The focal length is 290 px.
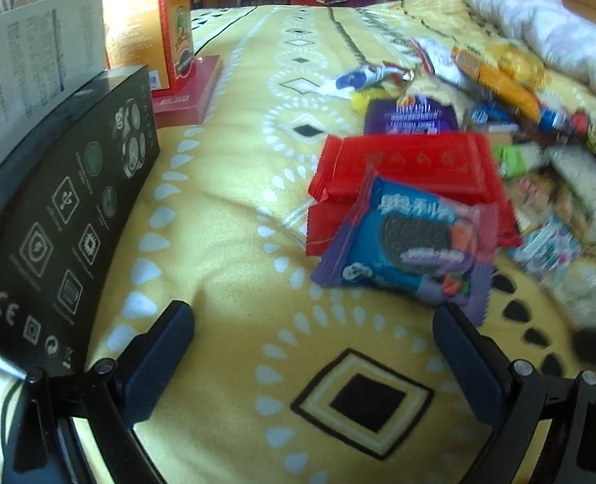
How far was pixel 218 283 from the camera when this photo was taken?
0.127 meters

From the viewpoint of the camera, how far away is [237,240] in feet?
0.472

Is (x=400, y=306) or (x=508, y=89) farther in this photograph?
(x=508, y=89)

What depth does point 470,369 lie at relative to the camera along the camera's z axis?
7.4 cm

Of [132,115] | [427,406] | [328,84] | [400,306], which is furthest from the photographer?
[328,84]

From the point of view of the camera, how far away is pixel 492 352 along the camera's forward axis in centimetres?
7.0

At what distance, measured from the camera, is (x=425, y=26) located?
2.155 ft

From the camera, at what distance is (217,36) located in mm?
442

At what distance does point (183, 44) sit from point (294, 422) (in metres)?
0.315

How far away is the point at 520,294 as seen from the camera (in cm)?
11.7

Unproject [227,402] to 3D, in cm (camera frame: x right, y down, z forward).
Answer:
(-2.6, 5.9, 9.1)

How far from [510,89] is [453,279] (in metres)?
0.192

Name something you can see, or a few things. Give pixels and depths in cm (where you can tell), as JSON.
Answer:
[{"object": "yellow patterned bedspread", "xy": [230, 193], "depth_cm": 16.8}, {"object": "flat red box", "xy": [188, 91], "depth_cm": 23.5}, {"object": "rolled pale quilt", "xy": [592, 49]}, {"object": "white printed box", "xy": [21, 68]}, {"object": "black box", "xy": [49, 216]}, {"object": "orange-red carton", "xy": [151, 31], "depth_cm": 17.7}]

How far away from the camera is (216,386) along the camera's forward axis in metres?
0.095

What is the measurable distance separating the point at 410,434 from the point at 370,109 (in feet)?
0.757

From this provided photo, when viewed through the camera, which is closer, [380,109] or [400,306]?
[400,306]

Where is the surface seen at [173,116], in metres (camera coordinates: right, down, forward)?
(-0.111, -0.109, 0.217)

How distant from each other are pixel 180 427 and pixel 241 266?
0.258 ft
